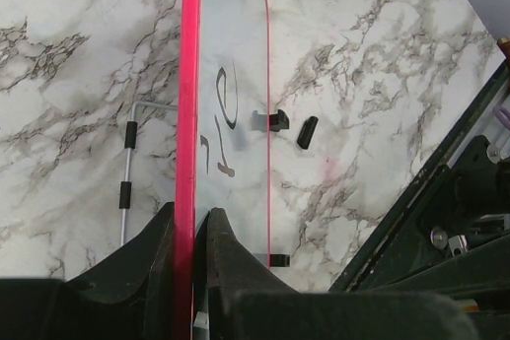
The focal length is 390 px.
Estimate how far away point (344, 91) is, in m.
0.49
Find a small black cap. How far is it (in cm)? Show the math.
Location: (307, 130)
Opposite edges: (300, 148), (312, 116)
Size in pixels = sqrt((312 - 300)**2 + (148 - 116)**2) = 34 px
True size ~ 4.2 cm
Distance from the camera = focal length * true size / size in pixels = 390 * 4.2 / 34 = 48.2 cm
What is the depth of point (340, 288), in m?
0.45
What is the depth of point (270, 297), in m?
0.03
